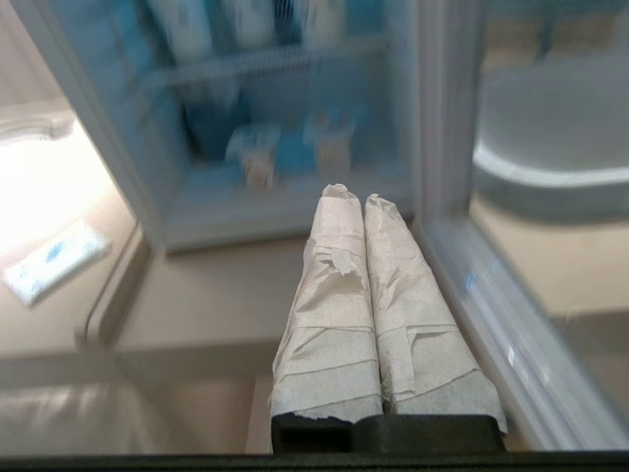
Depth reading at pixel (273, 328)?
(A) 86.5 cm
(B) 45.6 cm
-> (B) 45.6 cm
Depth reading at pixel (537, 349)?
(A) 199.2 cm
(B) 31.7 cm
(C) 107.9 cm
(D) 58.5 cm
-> (B) 31.7 cm
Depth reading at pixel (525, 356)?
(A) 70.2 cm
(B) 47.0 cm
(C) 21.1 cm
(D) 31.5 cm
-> (D) 31.5 cm
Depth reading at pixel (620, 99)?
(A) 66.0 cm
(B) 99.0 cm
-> (A) 66.0 cm
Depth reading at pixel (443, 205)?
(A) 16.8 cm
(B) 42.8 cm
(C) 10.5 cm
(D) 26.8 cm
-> (B) 42.8 cm
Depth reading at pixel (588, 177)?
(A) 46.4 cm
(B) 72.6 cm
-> (A) 46.4 cm
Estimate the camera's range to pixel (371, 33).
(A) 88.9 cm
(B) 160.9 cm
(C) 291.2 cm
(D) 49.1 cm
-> (D) 49.1 cm
